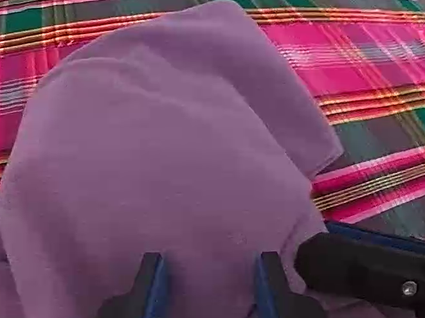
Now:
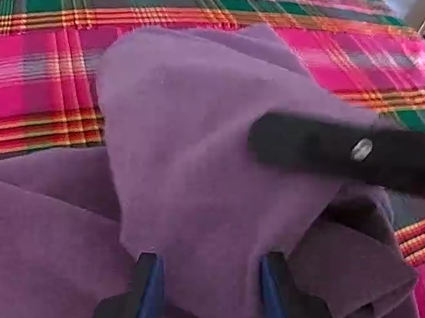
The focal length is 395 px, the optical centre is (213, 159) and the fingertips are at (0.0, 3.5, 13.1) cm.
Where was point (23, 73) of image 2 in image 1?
[0, 103]
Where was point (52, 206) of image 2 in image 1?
[13, 274]
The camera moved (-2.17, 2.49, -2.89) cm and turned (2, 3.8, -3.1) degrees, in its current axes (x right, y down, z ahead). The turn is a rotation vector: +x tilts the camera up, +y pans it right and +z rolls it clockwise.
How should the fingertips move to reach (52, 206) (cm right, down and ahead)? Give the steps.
In image 1: (13, 274)
Lens distortion: too large to triangulate
Estimated depth ≈ 16.0 cm
Right of the camera ≈ -7.0 cm
Down from the camera ≈ 2.0 cm
From the fingertips = (right, down, depth) - fingertips = (-7.0, 2.0, 16.0) - (0.0, 3.5, 13.1) = (-7.0, -1.5, 2.9) cm
Between the fingers? no
